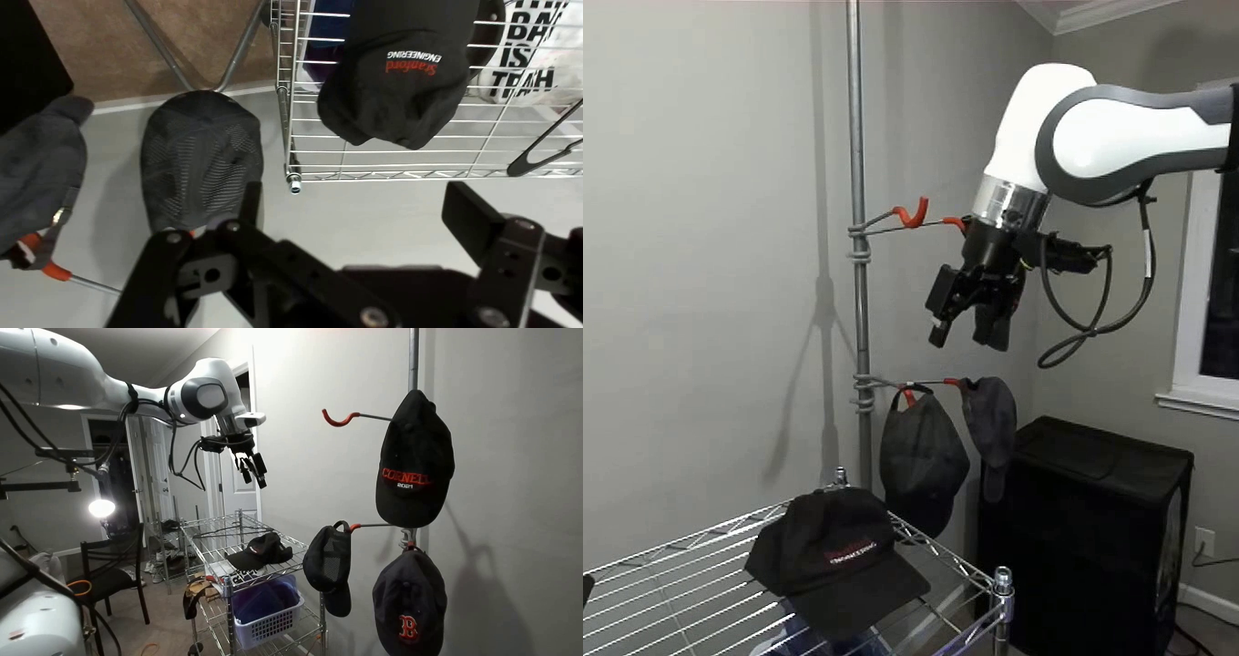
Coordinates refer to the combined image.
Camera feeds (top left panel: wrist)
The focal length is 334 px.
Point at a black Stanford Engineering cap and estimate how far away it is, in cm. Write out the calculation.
Location: (401, 91)
Opposite edges: (337, 64), (468, 78)
Size in pixels = sqrt((468 - 337)^2 + (78 - 64)^2) = 132 px
True size ≈ 17.6 cm
Distance = focal length * true size / size in pixels = 334 * 17.6 / 132 = 44.5 cm
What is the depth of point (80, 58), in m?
1.370
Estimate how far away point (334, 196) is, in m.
0.963
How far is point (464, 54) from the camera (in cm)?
42.5
